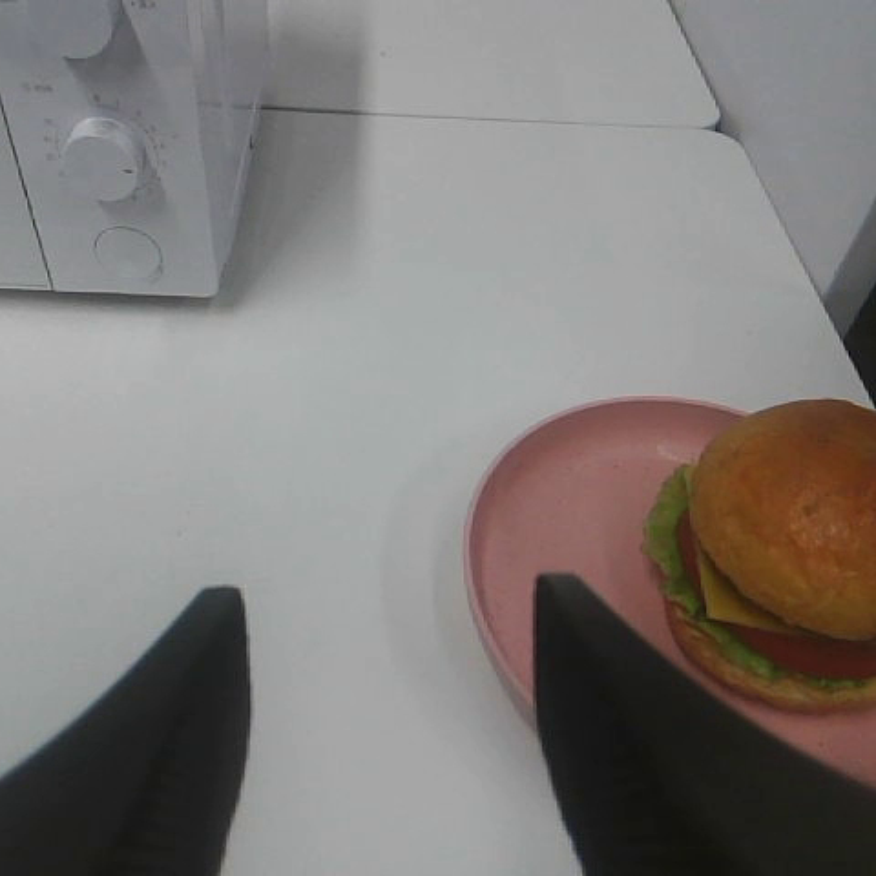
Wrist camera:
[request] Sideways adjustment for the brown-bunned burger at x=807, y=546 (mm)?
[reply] 153 right
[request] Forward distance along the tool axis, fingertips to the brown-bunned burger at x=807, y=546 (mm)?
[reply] 178
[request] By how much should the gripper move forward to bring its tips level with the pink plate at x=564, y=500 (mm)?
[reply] 287
